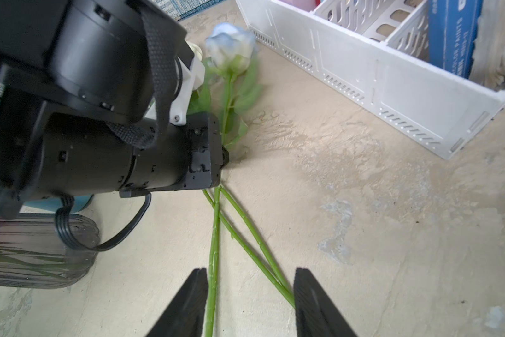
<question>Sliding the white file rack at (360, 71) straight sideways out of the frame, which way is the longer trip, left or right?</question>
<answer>Left</answer>
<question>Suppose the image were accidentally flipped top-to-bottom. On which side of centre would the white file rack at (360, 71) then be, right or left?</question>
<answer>Right</answer>
